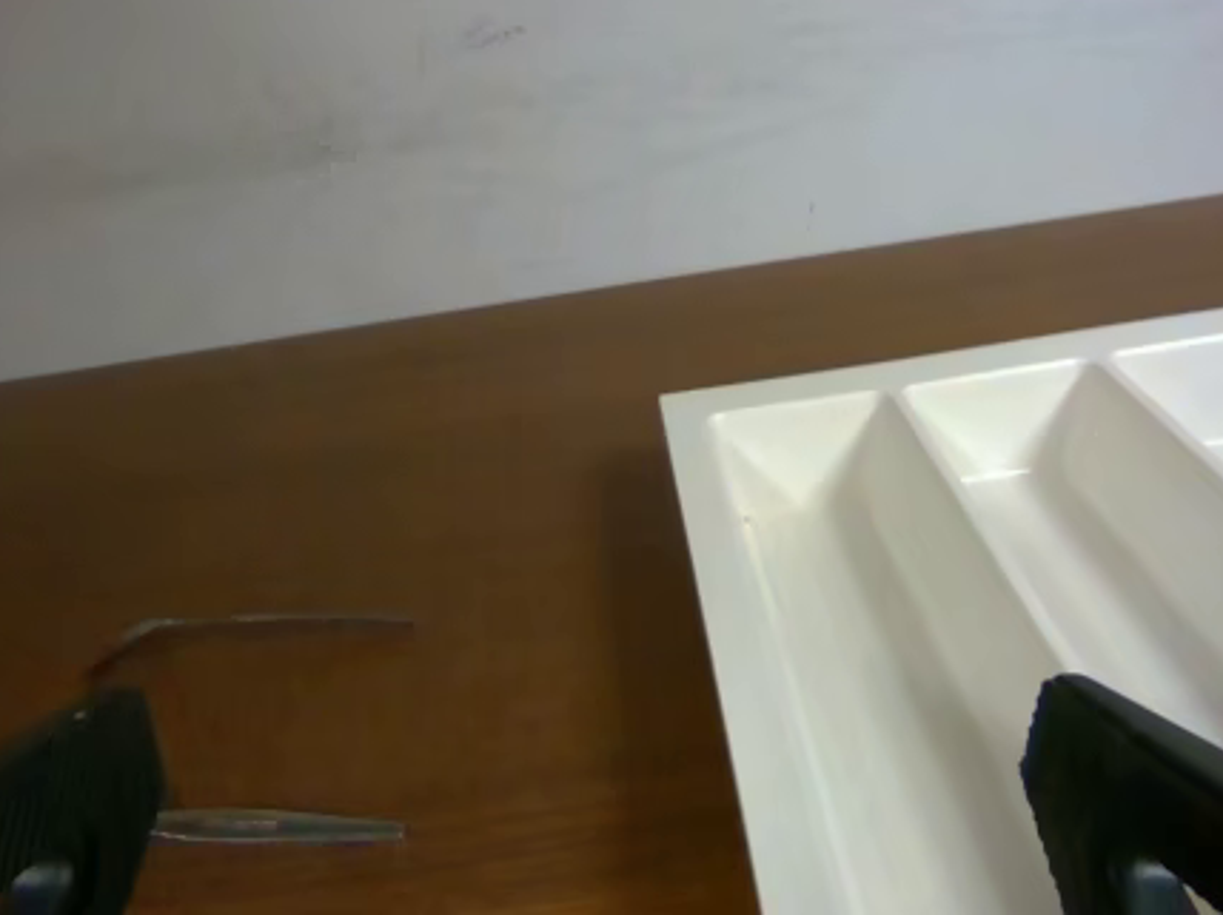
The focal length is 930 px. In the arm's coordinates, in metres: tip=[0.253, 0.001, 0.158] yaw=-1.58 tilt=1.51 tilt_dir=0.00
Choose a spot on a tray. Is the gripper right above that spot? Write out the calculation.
Tray: at (1175, 505)
Where the gripper would land: below the image
Error right in the image ≈ 0.180 m
Error up in the image ≈ 0.190 m
Image right, in the arm's axes = (cos(yaw), sin(yaw)) = (cos(-1.58), sin(-1.58)) = (-0.009, -1.000)
Image up, in the arm's axes = (-sin(yaw), cos(yaw)) = (1.000, -0.009)
Move = error right × image right + error up × image up = 0.180 × (-0.009, -1.000) + 0.190 × (1.000, -0.009) = (0.188, -0.182) m
New position = tip + move = (0.253, 0.001) + (0.188, -0.182) = (0.441, -0.181) m
Length of the move = √(0.188² + (-0.182)²) = 0.262 m
Lined up (within 0.02 m)? 0.262 ≥ 0.02, so no
